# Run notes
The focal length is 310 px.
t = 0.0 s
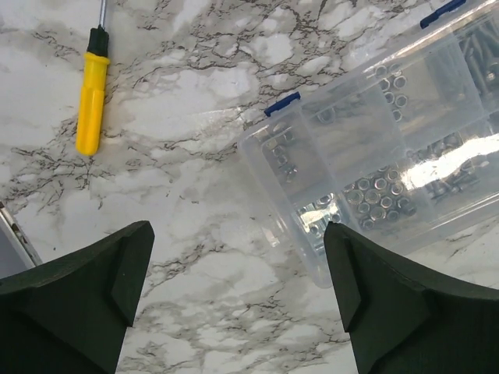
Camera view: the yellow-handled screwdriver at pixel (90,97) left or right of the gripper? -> left
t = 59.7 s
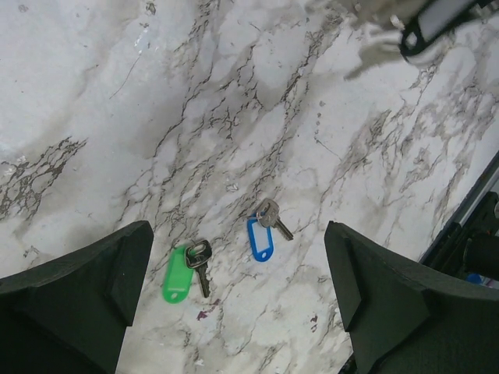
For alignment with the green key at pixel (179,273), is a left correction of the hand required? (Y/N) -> Y
